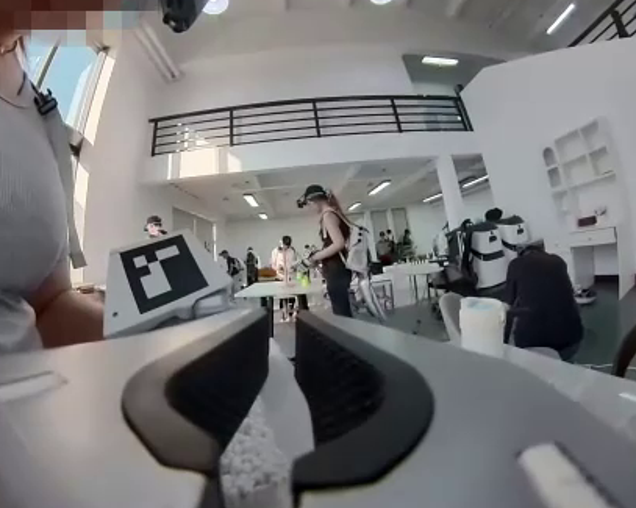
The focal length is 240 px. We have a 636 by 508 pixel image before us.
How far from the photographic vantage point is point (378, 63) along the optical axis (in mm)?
3784

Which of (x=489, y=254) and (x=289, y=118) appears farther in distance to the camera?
(x=289, y=118)

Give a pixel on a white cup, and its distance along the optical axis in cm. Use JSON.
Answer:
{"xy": [483, 325], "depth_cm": 42.5}

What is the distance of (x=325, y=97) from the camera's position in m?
3.591

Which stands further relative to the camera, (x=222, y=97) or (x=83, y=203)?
(x=222, y=97)

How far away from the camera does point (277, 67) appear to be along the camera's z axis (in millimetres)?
3525

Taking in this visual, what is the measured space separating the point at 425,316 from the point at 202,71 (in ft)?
19.141

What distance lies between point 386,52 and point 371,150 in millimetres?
2567

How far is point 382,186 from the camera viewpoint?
210.39 inches

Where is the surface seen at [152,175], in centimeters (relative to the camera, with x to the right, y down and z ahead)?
(-278.0, -119.8, 320.4)

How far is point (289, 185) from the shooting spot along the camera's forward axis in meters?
4.874

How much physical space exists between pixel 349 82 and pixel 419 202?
4793 millimetres

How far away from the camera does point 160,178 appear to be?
10.598 feet

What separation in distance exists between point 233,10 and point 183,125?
2957 millimetres

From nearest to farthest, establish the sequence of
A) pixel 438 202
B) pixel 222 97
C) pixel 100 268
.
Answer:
pixel 100 268 < pixel 222 97 < pixel 438 202

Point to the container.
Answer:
(252, 490)

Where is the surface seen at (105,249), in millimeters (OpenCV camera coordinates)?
(-2836, 100, 2482)

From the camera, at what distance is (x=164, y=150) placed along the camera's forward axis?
3.364 m

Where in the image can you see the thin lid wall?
(283, 402)

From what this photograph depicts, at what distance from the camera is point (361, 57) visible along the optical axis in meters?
3.727
